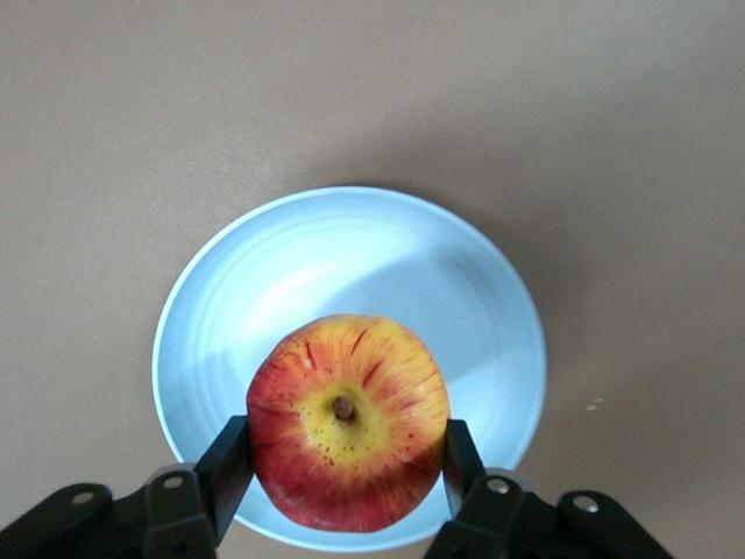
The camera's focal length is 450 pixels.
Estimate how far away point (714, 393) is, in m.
0.265
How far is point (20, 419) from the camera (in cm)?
25.6
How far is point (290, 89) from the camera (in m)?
0.222
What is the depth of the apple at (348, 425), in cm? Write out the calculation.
Physical size ≈ 6.7 cm
Edges: (348, 315), (348, 531)
Size in the image = 531 - 315 = 216 px
Distance = focal length · physical size / size in the image = 450 · 6.7 / 216 = 14.0 cm
